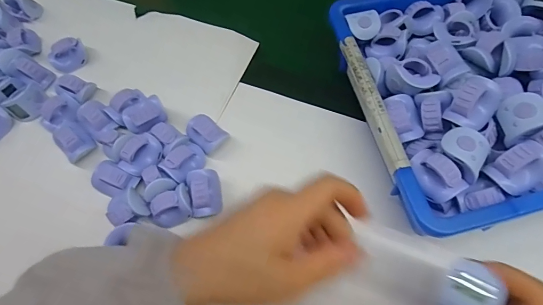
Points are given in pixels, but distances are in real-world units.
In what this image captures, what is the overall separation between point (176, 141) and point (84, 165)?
10.5 cm

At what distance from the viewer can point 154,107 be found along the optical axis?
350 mm

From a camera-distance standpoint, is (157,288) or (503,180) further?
(503,180)

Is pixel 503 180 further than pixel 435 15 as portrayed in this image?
No

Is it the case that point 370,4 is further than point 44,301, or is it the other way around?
point 370,4

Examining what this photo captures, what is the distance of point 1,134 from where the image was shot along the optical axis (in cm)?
37.4

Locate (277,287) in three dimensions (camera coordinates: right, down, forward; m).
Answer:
(0.003, 0.083, 0.225)

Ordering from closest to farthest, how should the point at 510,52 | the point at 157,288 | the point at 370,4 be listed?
the point at 157,288 → the point at 510,52 → the point at 370,4

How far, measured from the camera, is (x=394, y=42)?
13.67 inches

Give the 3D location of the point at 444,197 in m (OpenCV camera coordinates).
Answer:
(0.129, 0.033, 0.276)

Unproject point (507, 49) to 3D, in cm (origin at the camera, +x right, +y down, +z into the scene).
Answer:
(19.6, -8.7, 30.1)

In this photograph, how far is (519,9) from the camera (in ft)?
1.164

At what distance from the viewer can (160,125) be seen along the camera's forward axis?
34.7cm

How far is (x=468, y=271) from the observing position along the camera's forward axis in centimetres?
22.9

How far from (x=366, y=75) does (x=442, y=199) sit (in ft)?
0.394

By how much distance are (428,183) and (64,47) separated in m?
0.393

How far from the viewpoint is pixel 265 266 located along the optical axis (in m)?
0.223

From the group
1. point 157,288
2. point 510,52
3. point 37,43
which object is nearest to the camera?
point 157,288

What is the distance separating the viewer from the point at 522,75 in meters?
0.317

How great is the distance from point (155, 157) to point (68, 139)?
84 mm

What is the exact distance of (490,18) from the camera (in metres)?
0.370

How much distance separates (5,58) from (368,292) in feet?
1.413

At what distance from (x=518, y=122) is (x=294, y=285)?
205 mm
